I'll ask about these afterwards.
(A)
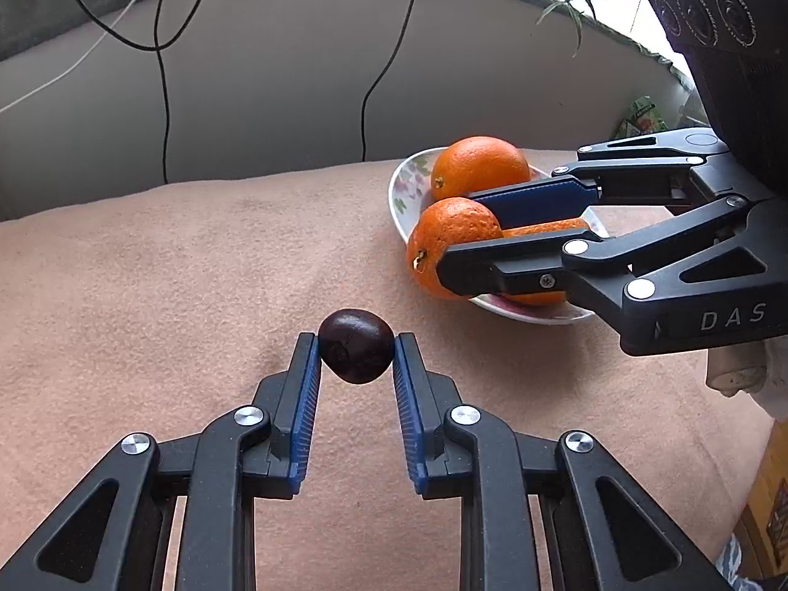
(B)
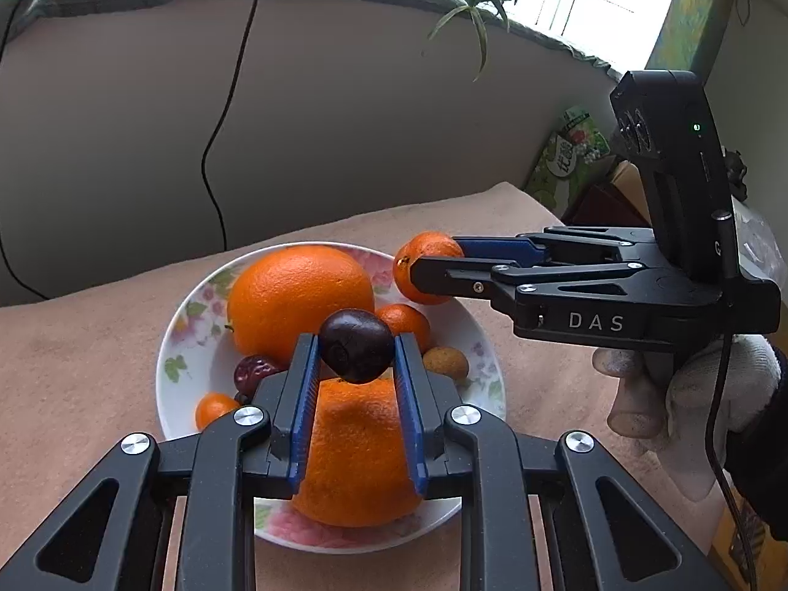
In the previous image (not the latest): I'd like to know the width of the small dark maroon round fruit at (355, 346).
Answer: 2.5cm
